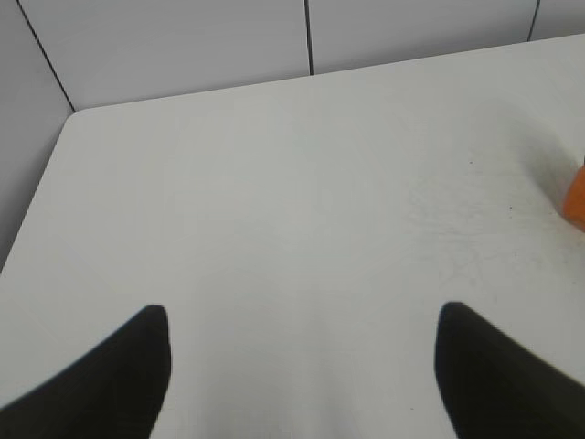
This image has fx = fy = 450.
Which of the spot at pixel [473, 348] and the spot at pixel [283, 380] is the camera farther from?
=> The spot at pixel [283, 380]
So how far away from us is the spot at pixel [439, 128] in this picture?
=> ~58.5 cm
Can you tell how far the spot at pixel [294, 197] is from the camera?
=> ~51.5 cm
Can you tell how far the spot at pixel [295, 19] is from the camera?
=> ~65.7 cm
